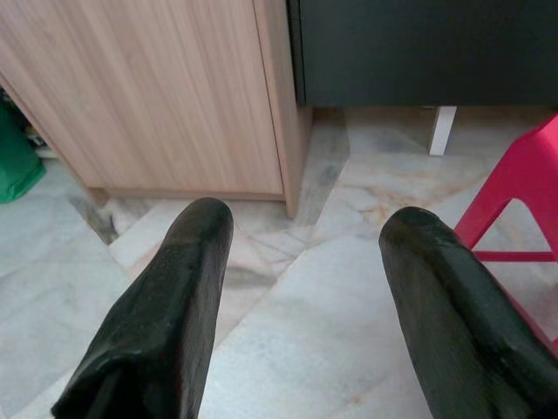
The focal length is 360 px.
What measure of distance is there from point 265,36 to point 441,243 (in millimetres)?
560

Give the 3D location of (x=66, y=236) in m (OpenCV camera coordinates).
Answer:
(-0.575, 0.078, 0.938)

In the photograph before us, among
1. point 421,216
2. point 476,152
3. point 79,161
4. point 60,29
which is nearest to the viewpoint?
point 421,216

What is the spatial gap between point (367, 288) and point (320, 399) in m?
0.238

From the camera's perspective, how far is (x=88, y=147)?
814 mm

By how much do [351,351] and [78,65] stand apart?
0.736m

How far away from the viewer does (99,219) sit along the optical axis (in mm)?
966

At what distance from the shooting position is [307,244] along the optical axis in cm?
83.4

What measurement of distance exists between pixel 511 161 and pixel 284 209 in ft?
1.897

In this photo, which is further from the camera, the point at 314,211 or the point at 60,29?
the point at 314,211

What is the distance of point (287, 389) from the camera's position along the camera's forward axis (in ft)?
2.049

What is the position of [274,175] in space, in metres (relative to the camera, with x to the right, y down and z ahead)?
(-0.016, -0.069, 0.786)

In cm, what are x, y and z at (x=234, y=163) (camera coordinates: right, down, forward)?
(-10.2, -9.5, 77.5)

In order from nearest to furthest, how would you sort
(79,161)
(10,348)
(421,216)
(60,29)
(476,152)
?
(421,216) < (60,29) < (10,348) < (79,161) < (476,152)

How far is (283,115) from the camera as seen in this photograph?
70.1cm

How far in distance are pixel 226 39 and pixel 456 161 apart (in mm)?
706

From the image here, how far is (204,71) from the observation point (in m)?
0.618

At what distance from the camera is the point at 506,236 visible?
78.5cm

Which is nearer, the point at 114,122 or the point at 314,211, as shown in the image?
the point at 114,122

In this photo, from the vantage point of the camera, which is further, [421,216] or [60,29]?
[60,29]

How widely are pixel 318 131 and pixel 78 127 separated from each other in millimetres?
670

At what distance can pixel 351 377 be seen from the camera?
0.627 metres

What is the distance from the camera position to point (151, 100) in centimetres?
68.7
